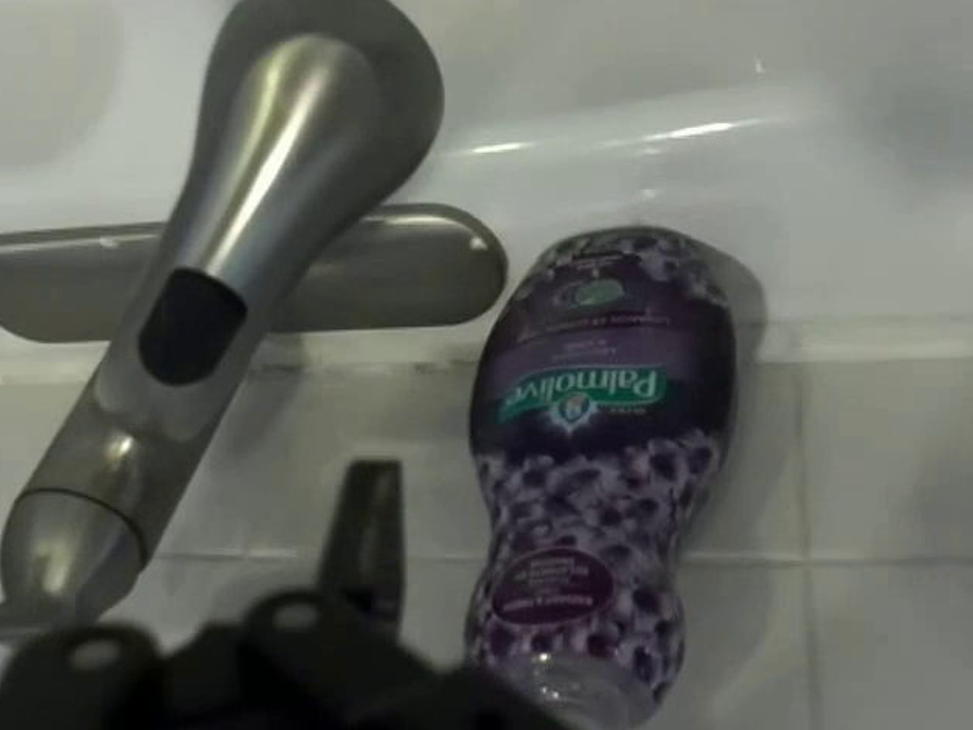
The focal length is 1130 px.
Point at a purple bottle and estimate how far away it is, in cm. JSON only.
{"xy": [599, 430], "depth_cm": 38.0}
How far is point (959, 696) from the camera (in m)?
0.37
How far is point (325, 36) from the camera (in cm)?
24.5
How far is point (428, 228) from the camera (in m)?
0.48
